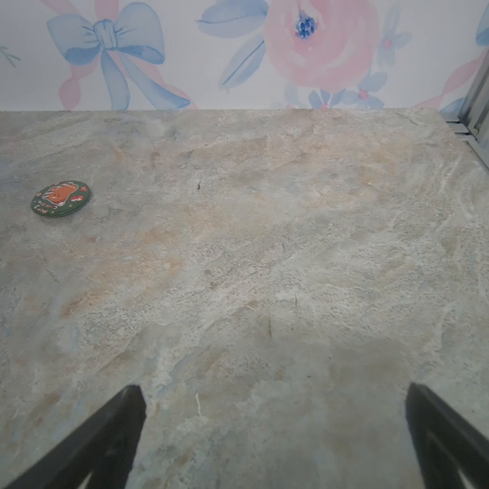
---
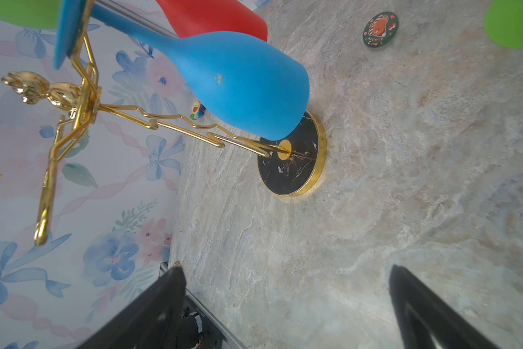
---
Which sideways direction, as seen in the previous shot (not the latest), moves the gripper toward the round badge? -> left
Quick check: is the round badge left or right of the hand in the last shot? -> right
